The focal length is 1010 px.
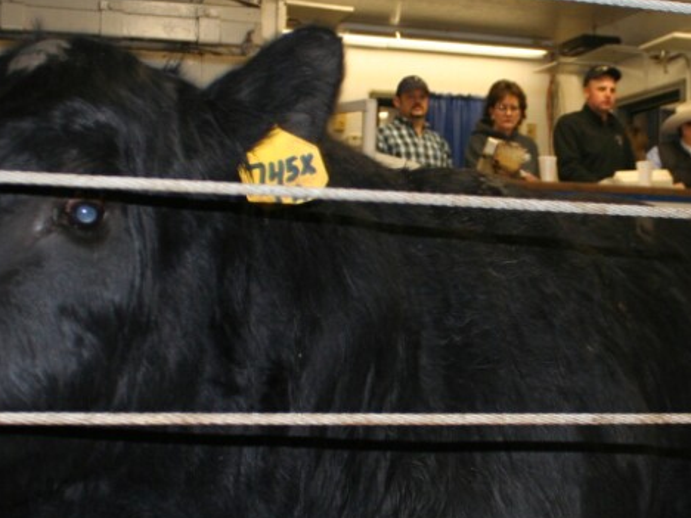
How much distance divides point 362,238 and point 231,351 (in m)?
0.38

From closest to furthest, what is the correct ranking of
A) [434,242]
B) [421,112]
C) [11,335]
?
1. [11,335]
2. [434,242]
3. [421,112]

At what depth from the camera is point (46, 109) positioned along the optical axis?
1.59m

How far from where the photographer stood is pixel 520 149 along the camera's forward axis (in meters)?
7.19

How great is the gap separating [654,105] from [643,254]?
8982 mm

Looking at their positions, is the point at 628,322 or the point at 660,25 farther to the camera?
the point at 660,25

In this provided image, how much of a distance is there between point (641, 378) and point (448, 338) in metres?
0.62

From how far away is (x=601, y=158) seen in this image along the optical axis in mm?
8158

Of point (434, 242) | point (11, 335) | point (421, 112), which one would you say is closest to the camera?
point (11, 335)

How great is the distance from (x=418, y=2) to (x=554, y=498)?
8861 millimetres

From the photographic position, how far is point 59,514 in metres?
1.71

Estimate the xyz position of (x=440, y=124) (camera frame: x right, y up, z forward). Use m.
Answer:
(1.17, 1.64, 12.36)

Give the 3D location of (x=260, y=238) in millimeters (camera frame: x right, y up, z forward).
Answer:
(-155, 37, 1860)

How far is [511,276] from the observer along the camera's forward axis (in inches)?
88.8

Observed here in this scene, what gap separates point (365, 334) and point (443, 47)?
33.3ft

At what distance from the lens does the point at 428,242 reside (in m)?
2.19

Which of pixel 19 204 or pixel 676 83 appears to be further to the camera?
pixel 676 83

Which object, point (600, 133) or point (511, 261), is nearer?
point (511, 261)

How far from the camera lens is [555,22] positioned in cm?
1093

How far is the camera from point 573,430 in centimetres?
204

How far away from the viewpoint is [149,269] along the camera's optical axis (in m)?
1.69

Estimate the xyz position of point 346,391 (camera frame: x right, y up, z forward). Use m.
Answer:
(0.00, -0.25, 1.92)

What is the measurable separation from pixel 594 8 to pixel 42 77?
900 centimetres
